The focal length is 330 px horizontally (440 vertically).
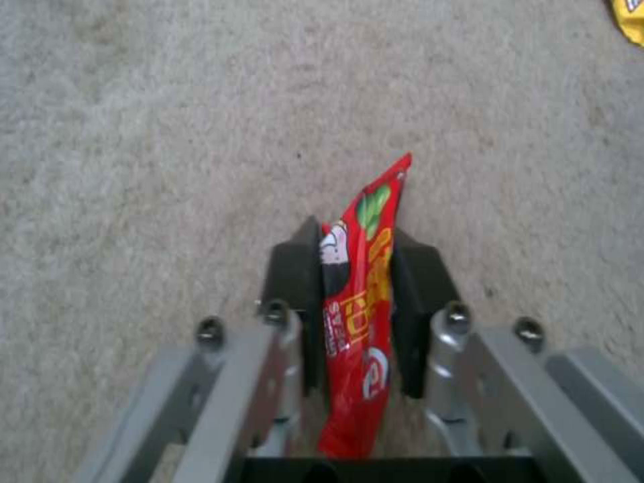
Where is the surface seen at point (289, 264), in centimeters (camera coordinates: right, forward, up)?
(-1.0, 10.3, -0.6)

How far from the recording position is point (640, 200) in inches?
6.11

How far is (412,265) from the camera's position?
0.103m

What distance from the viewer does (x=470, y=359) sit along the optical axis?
79 mm

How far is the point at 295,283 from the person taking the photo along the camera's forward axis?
9.8 cm

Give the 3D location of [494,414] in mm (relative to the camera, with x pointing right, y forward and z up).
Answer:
(38, 71, -29)

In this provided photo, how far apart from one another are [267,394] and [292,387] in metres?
0.016

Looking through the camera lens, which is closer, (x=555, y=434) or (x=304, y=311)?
(x=555, y=434)

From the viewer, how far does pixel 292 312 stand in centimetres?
9.0

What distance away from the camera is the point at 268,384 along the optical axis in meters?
0.073

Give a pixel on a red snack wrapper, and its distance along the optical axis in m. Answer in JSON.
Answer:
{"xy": [359, 296], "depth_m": 0.109}

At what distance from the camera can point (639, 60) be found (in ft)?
0.580

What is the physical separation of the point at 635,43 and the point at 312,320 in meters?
0.223

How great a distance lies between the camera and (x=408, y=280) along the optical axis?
0.100m

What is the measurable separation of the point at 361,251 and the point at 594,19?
0.633 ft

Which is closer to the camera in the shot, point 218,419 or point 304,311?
point 218,419
